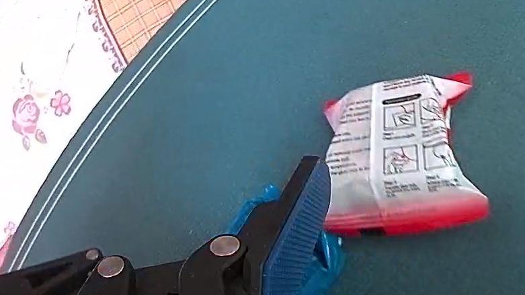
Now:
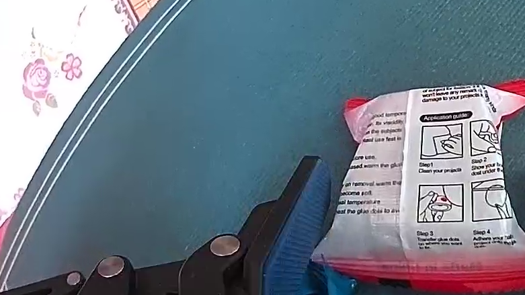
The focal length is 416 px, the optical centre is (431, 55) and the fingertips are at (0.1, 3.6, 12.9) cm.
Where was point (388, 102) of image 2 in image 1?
[358, 94]
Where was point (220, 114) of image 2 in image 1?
[217, 123]
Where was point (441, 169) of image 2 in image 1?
[399, 135]
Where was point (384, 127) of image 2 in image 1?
[355, 111]
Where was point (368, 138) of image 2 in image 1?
[343, 120]
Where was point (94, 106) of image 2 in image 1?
[94, 132]
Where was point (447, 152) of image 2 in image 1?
[403, 124]
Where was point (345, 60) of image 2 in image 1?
[323, 70]
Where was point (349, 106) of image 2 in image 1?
[328, 105]
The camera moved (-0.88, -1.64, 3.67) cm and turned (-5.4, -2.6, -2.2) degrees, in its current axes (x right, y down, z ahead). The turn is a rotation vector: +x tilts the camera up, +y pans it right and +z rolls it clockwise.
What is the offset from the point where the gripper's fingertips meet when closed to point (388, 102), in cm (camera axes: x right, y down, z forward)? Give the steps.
In image 1: (358, 94)
Lens distortion: small
Corrected for the turn = (358, 94) rotated by (5.4, 2.6, 2.2) degrees = (377, 52)
Disparity in y = 52 - 102 = -50 px
Pixels from centre = 52 - 55 = -3 px
Depth = (focal length · move down - pixels from centre · move ahead) / disparity = (416 · (-1.64) - (-3) · 3.67) / (-50) = (-682.24 - (-11.01)) / (-50) = -671.23 / (-50) = 13.4 cm
Right of the camera = (x - centre x) · depth / focal length = (388 - 431) · 13.4 / 416 = -1.4 cm
Down from the camera = (y - centre y) · depth / focal length = (102 - 55) · 13.4 / 416 = 1.5 cm
From the fingertips = (right, down, depth) - fingertips = (-1.4, 1.5, 13.4) - (0.1, 3.6, 12.9) = (-1.5, -2.1, 0.5) cm
Between the fingers? no
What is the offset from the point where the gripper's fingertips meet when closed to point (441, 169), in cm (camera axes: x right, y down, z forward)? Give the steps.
In image 1: (399, 135)
Lens distortion: small
Corrected for the turn = (399, 135) rotated by (5.4, 2.6, 2.2) degrees = (416, 94)
Disparity in y = 94 - 169 = -75 px
Pixels from centre = 94 - 55 = 39 px
Depth = (focal length · move down - pixels from centre · move ahead) / disparity = (416 · (-1.64) - 39 · 3.67) / (-75) = (-682.24 - 143.13) / (-75) = -825.37 / (-75) = 11.0 cm
Right of the camera = (x - centre x) · depth / focal length = (441 - 431) · 11.0 / 416 = 0.3 cm
Down from the camera = (y - centre y) · depth / focal length = (169 - 55) · 11.0 / 416 = 3.0 cm
From the fingertips = (right, down, depth) - fingertips = (0.3, 3.0, 11.0) - (0.1, 3.6, 12.9) = (0.2, -0.6, -1.9) cm
Between the fingers? maybe
